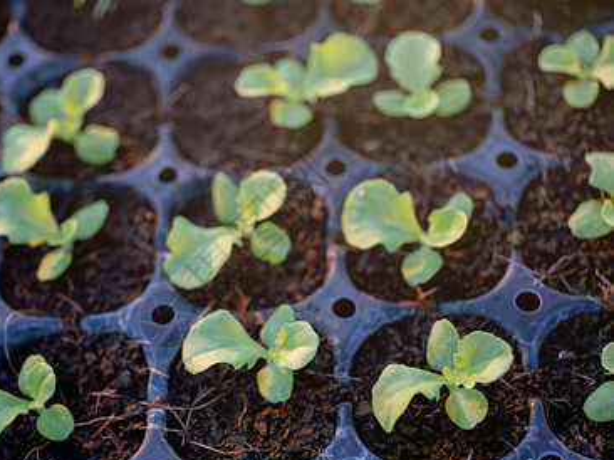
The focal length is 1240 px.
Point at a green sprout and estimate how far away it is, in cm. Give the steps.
Location: (309, 79)
Edge pixels: (239, 94), (374, 54)
Span in the image = sqrt((374 - 239)^2 + (94 - 54)^2) = 141 px
Physical span: about 4.2 cm
Distance from the camera = focal length * physical span / span in the image = 1240 * 4.2 / 141 = 36.9 cm
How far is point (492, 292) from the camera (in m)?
0.338
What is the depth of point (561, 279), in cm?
34.0
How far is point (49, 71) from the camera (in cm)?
39.6
